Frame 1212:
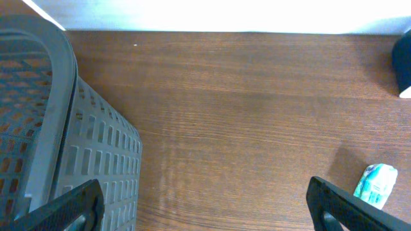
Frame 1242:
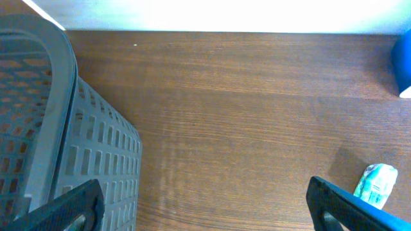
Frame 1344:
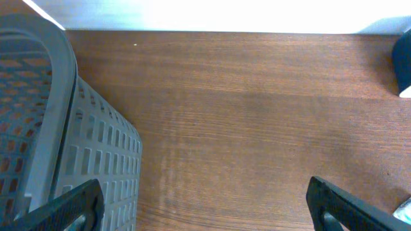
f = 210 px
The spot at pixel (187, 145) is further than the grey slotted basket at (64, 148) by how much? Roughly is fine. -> In this image, the spot at pixel (187, 145) is behind the grey slotted basket at (64, 148) by roughly 10 in.
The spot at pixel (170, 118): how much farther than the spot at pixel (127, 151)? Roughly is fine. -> The additional distance from the camera to the spot at pixel (170, 118), beyond the spot at pixel (127, 151), is 4 in.
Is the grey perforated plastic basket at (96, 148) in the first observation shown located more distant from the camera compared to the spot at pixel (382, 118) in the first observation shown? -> Nope
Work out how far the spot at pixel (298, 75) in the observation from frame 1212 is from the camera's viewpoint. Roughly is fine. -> Looking through the camera, the spot at pixel (298, 75) in the observation from frame 1212 is about 18 in away.
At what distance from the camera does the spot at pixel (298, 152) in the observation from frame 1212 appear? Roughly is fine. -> The spot at pixel (298, 152) in the observation from frame 1212 is at a depth of 16 in.
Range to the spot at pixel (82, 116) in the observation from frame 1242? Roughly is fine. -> The spot at pixel (82, 116) in the observation from frame 1242 has a depth from the camera of 8 in.
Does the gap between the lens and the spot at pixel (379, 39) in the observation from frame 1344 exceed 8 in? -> Yep
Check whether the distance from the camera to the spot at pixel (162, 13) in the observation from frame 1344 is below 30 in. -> Yep
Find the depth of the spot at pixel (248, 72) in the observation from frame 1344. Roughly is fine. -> The camera's distance to the spot at pixel (248, 72) in the observation from frame 1344 comes out to 18 in.
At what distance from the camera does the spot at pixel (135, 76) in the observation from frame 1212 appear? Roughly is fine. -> The z-distance from the camera to the spot at pixel (135, 76) in the observation from frame 1212 is 19 in.
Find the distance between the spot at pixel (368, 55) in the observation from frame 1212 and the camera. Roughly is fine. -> The depth of the spot at pixel (368, 55) in the observation from frame 1212 is 17 in.
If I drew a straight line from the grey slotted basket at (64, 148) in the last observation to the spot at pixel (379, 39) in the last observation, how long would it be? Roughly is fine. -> The 3D distance between the grey slotted basket at (64, 148) in the last observation and the spot at pixel (379, 39) in the last observation comes to 23 in.
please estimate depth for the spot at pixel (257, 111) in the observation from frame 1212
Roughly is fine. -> The range from the camera to the spot at pixel (257, 111) in the observation from frame 1212 is 17 in.
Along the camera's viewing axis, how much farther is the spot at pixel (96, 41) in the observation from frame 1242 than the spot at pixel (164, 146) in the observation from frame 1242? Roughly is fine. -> The front-to-back separation from the spot at pixel (164, 146) in the observation from frame 1242 back to the spot at pixel (96, 41) in the observation from frame 1242 is 4 in.
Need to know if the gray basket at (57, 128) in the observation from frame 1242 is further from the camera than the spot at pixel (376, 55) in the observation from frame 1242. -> Nope
